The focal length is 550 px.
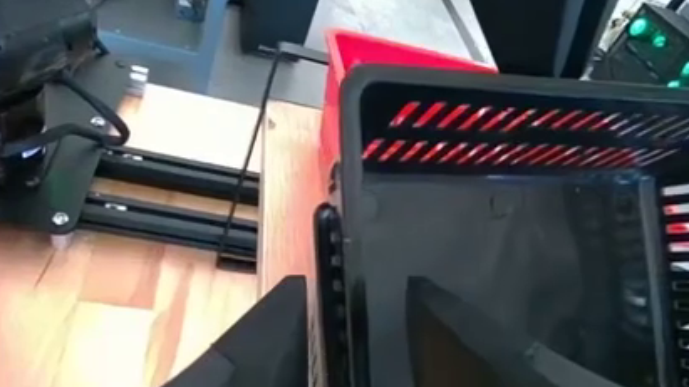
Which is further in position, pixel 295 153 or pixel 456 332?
pixel 295 153

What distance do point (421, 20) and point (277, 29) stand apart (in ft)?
3.32

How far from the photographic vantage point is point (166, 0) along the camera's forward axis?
166.8cm

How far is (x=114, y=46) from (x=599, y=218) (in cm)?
150.4

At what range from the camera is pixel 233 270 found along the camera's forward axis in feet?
1.28

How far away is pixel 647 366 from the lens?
0.21 meters

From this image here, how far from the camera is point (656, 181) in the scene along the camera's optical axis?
0.22m

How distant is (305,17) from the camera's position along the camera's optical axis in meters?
1.88

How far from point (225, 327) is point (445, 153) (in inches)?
9.34

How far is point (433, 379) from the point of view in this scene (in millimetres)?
94

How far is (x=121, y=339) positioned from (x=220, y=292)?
7.5cm

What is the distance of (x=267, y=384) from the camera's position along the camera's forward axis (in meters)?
0.06

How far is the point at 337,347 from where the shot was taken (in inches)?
4.72

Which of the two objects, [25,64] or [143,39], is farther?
[143,39]

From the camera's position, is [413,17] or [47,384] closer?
[47,384]

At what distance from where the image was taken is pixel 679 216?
0.21 metres

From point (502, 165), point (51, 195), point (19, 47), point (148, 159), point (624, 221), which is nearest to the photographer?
point (502, 165)

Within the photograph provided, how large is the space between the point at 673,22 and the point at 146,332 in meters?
2.98

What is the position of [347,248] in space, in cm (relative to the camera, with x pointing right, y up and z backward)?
(0.0, -1.1, -11.3)

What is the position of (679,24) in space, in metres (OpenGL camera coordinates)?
(1.558, 0.788, -2.666)

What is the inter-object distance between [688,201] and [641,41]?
2986 millimetres

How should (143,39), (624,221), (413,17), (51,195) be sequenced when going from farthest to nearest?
(413,17) > (143,39) > (51,195) > (624,221)

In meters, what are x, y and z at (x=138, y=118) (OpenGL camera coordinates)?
(-0.179, 0.065, -0.461)
